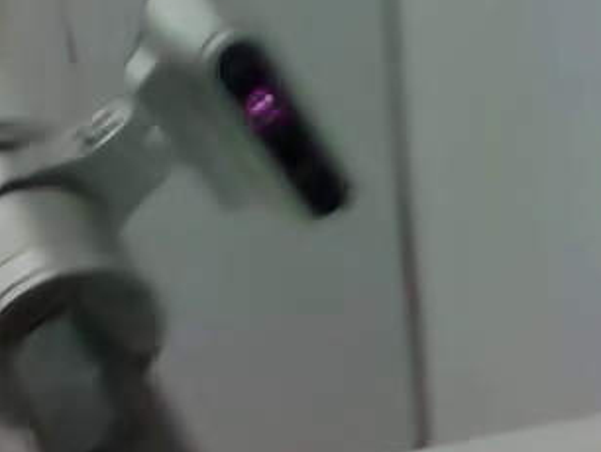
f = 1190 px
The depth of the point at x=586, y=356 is 96.1 centimeters.
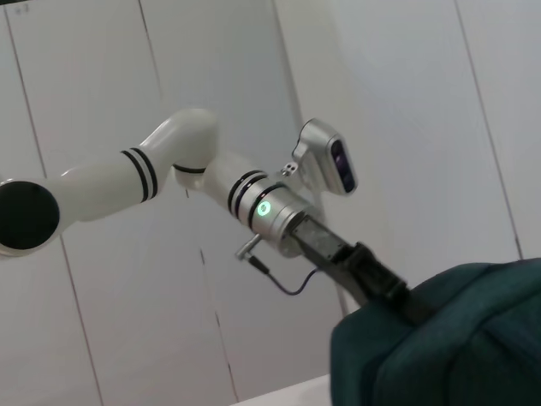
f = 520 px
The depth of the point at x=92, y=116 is 150.7 centimeters.
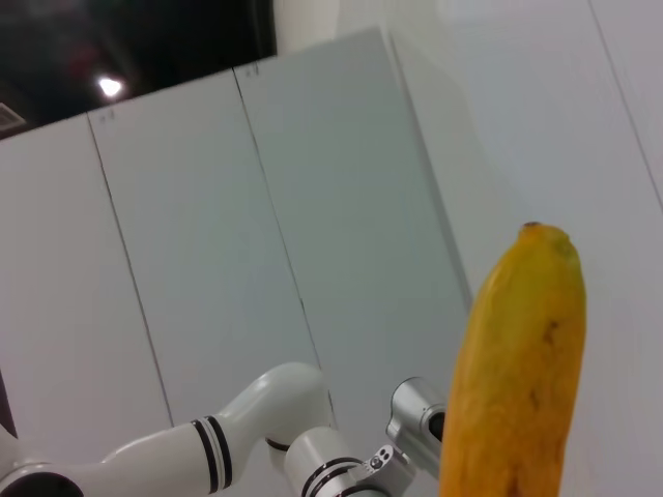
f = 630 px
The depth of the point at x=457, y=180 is 129.5 centimeters.
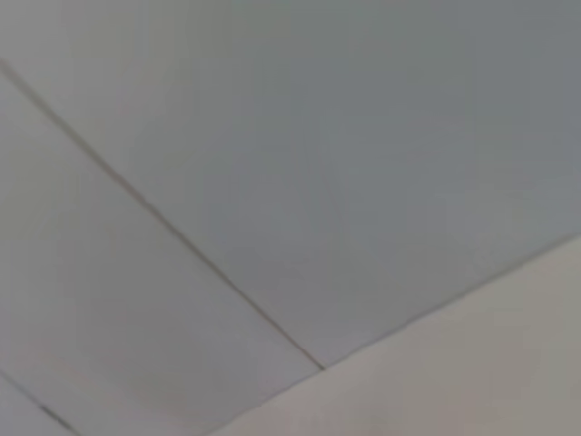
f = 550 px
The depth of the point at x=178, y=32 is 42.6 centimeters.
